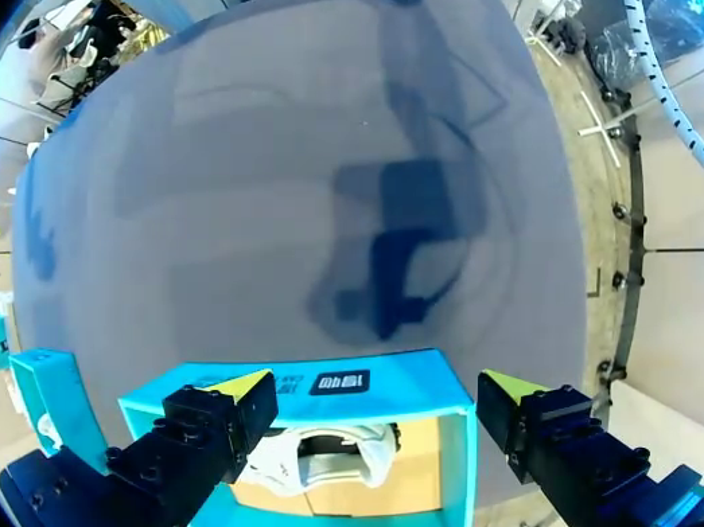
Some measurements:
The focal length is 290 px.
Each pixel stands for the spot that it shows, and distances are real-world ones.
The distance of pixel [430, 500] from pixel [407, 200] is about 44.6 centimetres.
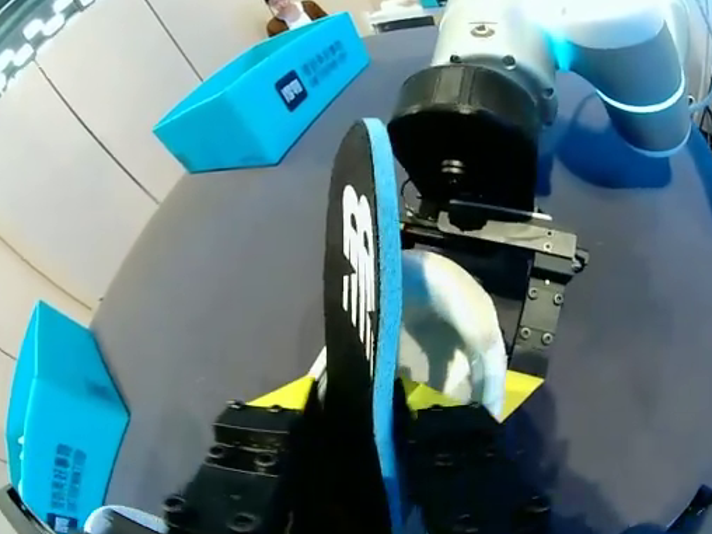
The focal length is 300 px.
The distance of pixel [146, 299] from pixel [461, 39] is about 48.9 centimetres.
